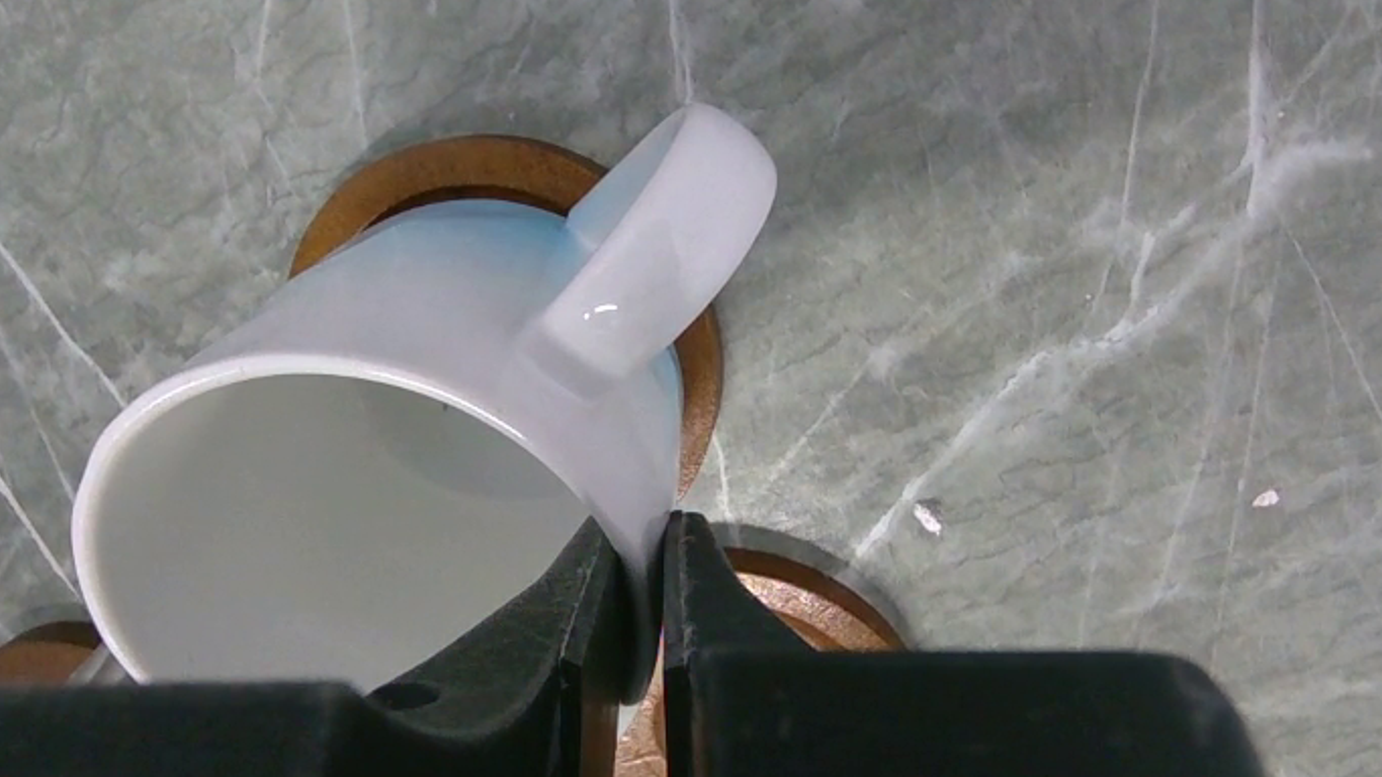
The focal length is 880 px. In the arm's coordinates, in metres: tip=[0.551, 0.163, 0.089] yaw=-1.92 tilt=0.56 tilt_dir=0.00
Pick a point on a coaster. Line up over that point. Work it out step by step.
Coaster: pixel (468, 166)
Going straight down, the gripper lands at: (717, 405)
Error right in the image ~ -0.056 m
Error up in the image ~ 0.054 m
Image right, in the arm's axes = (cos(yaw), sin(yaw)) = (cos(-1.92), sin(-1.92)) = (-0.342, -0.940)
Image up, in the arm's axes = (-sin(yaw), cos(yaw)) = (0.940, -0.342)
Move = error right * image right + error up * image up = -0.056 * (-0.342, -0.940) + 0.054 * (0.940, -0.342) = (0.070, 0.034) m
Goal = tip + move = (0.551, 0.163) + (0.070, 0.034) = (0.621, 0.197) m
Distance to move = sqrt(0.070**2 + 0.034**2) = 0.078 m
Already lined up (within 0.02 m)? 0.078 >= 0.02, so no
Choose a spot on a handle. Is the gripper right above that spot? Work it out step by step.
Handle: pixel (664, 225)
Going straight down, the gripper lands at: (717, 405)
Error right in the image ~ 0.006 m (measured parallel to the ground, though from here the point appears left of the landing spot)
Error up in the image ~ 0.052 m
Image right, in the arm's axes = (cos(yaw), sin(yaw)) = (cos(-1.92), sin(-1.92)) = (-0.342, -0.940)
Image up, in the arm's axes = (-sin(yaw), cos(yaw)) = (0.940, -0.342)
Move = error right * image right + error up * image up = 0.006 * (-0.342, -0.940) + 0.052 * (0.940, -0.342) = (0.047, -0.023) m
Goal = tip + move = (0.551, 0.163) + (0.047, -0.023) = (0.598, 0.140) m
Distance to move = sqrt(0.047**2 + (-0.023)**2) = 0.052 m
Lined up (within 0.02 m)? 0.052 >= 0.02, so no
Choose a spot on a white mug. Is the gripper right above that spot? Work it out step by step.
White mug: pixel (349, 480)
Going straight down, the gripper lands at: (717, 405)
Error right in the image ~ -0.070 m
Error up in the image ~ -0.006 m
Image right, in the arm's axes = (cos(yaw), sin(yaw)) = (cos(-1.92), sin(-1.92)) = (-0.342, -0.940)
Image up, in the arm's axes = (-sin(yaw), cos(yaw)) = (0.940, -0.342)
Move = error right * image right + error up * image up = -0.070 * (-0.342, -0.940) + (-0.006) * (0.940, -0.342) = (0.018, 0.068) m
Goal = tip + move = (0.551, 0.163) + (0.018, 0.068) = (0.569, 0.231) m
Distance to move = sqrt(0.018**2 + 0.068**2) = 0.070 m
Lined up (within 0.02 m)? 0.070 >= 0.02, so no
